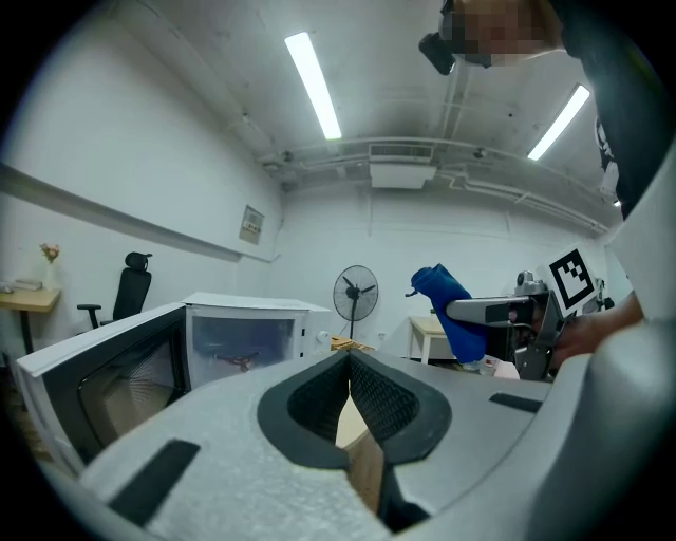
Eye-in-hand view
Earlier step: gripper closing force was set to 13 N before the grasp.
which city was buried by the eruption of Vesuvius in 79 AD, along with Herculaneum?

Pompeii

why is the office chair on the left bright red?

It isn't red, the office chair on the left is black.

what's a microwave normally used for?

It's normally used for heating up or defrosting food.

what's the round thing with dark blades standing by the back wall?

It's a pedestal fan.

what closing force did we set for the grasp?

13 N

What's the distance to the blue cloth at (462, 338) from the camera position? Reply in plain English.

Its depth is about 0.17 metres.

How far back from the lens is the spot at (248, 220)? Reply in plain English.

I'd estimate 2.30 metres.

